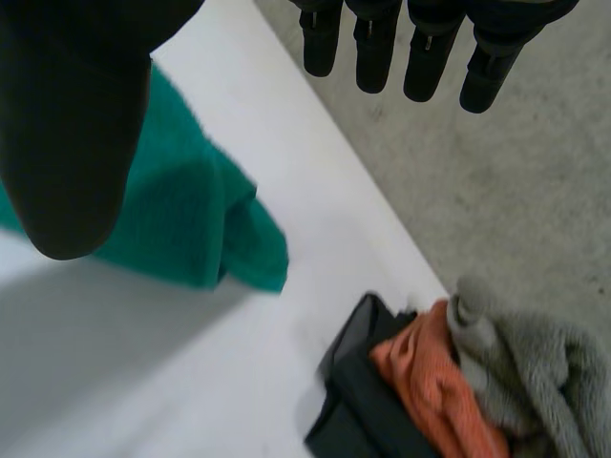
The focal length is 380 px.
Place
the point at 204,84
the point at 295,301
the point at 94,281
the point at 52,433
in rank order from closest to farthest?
the point at 52,433 < the point at 94,281 < the point at 295,301 < the point at 204,84

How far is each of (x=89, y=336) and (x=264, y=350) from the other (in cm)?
13.2

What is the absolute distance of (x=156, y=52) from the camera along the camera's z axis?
1.269ft

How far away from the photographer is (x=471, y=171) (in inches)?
24.22

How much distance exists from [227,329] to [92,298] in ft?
0.325

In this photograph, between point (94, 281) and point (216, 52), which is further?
point (216, 52)

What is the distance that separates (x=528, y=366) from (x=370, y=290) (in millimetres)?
233

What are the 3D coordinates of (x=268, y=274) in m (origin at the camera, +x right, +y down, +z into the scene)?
(-0.029, 0.042, 0.326)

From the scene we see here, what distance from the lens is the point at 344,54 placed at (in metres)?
0.650

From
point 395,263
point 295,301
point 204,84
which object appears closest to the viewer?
point 295,301

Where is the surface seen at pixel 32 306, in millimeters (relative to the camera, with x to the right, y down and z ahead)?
(-143, 43, 198)

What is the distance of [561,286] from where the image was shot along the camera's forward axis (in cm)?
60.4

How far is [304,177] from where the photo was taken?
491 mm

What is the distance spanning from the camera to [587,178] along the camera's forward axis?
54.7 cm

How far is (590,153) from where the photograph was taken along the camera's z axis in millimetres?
537

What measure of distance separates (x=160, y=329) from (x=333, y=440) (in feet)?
0.508

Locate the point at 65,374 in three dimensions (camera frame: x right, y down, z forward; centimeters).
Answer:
(-12.4, 7.8, 19.5)

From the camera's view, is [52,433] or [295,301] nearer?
[52,433]

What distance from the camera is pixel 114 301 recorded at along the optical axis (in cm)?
23.2

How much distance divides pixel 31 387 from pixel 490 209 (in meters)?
0.632

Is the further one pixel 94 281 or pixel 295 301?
pixel 295 301

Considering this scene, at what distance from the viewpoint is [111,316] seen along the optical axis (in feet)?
0.742

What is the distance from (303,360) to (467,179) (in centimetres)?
44.7
